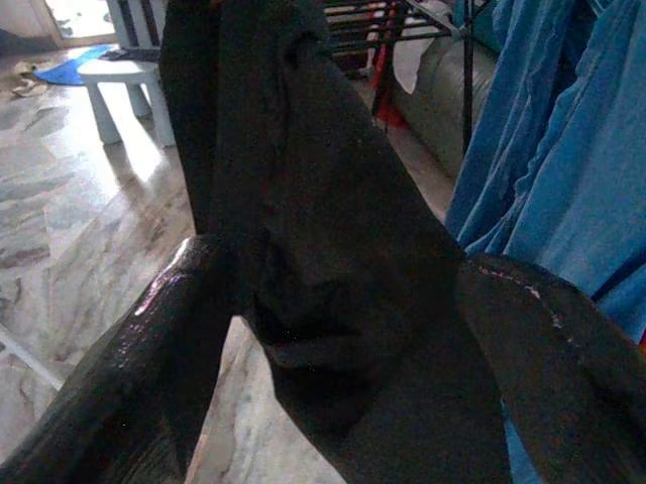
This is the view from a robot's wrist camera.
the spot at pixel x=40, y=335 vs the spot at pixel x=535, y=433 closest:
the spot at pixel x=535, y=433
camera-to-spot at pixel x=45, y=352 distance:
898 millimeters
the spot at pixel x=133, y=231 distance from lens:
1163 millimeters
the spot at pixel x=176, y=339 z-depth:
63 millimeters
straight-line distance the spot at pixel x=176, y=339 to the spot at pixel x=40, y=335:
1090 millimeters
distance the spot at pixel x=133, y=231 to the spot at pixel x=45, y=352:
387 millimeters
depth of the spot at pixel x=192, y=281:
73 millimeters
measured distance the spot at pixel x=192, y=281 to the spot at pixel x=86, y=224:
1316 millimeters
